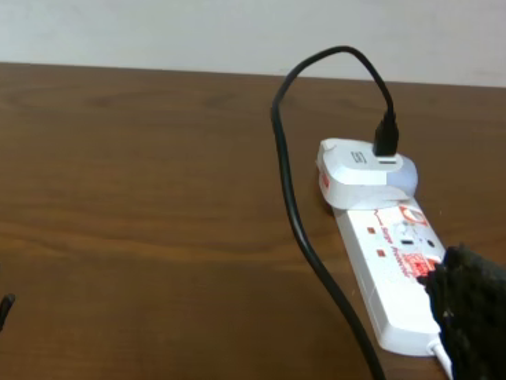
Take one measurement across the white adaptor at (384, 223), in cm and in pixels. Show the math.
Real span ≈ 15.5 cm
Edges: (353, 141), (434, 353)
Apparent span = √((434 − 353)² + (353 − 141)²) = 227 px
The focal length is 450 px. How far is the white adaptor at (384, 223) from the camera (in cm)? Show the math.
Distance = focal length × real span ÷ apparent span = 450 × 15.5 ÷ 227 = 30.7 cm
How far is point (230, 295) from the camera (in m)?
0.30
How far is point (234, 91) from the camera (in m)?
0.57
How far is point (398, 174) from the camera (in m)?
0.34
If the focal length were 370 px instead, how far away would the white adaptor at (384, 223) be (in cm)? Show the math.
Distance = focal length × real span ÷ apparent span = 370 × 15.5 ÷ 227 = 25.3 cm
